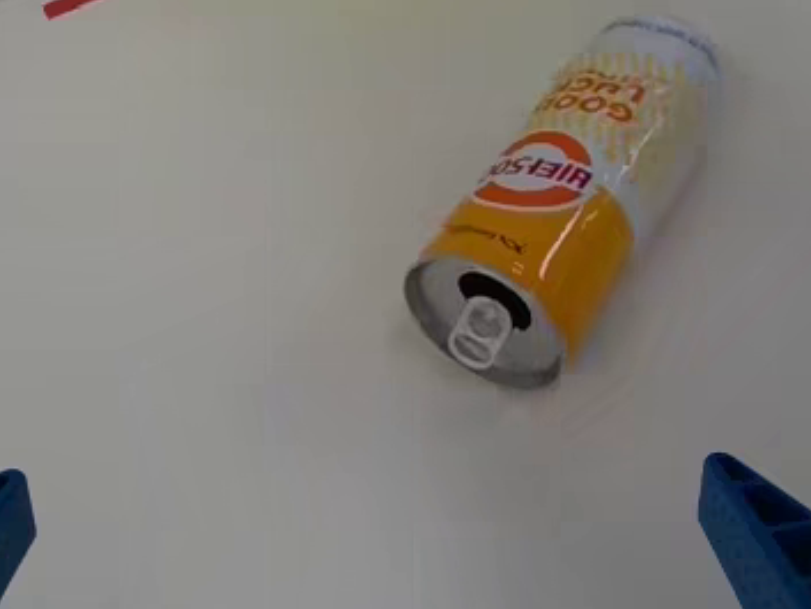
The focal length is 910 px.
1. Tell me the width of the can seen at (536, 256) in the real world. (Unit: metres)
about 0.047 metres
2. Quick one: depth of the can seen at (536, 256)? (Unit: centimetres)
about 24.1 centimetres
